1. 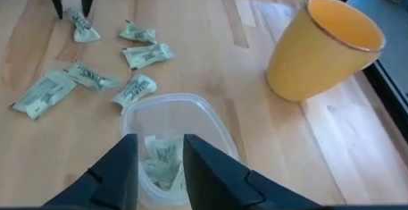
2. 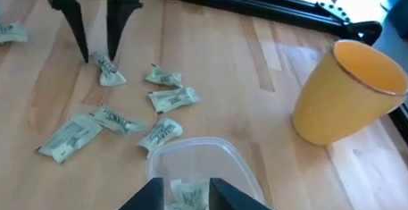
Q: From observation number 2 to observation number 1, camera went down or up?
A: Down
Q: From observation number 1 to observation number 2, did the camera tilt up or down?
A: Up
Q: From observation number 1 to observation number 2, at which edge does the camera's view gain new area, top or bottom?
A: Top
